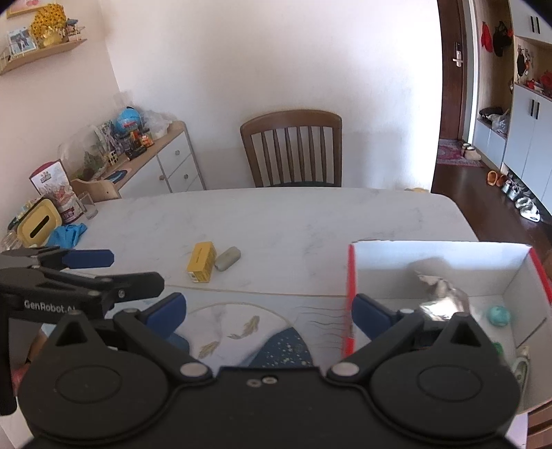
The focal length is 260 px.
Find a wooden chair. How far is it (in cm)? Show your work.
Location: (293, 147)
Opposite edges: (244, 148), (342, 148)
Size in pixels = 342 − 244 = 98 px
Physical size ≈ 44.4 cm
Distance = focal length × physical size ÷ size in pixels = 260 × 44.4 ÷ 98 = 117.8 cm
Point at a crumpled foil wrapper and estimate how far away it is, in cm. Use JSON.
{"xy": [444, 298], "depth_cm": 22.7}
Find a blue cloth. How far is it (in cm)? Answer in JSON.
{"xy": [68, 232], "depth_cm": 59.5}
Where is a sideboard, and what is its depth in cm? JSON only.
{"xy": [162, 162], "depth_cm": 103.9}
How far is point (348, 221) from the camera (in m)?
0.484
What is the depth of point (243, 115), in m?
1.145
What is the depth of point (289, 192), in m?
0.592
